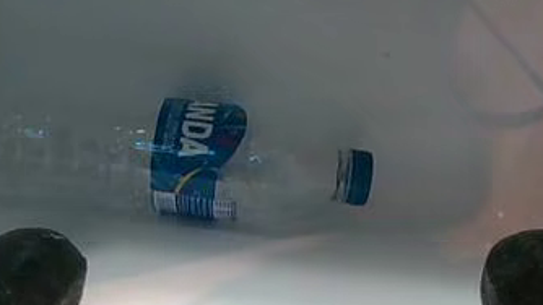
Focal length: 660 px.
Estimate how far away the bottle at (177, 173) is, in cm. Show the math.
True size ≈ 6.1 cm
Opposite edges: (173, 214), (187, 100)
Apparent size = √((187 - 173)² + (214 - 100)²) = 115 px
Depth = focal length × true size / apparent size = 660 × 6.1 / 115 = 35.0 cm
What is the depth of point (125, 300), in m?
0.301
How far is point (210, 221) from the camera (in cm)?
35.2
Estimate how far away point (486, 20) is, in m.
0.328
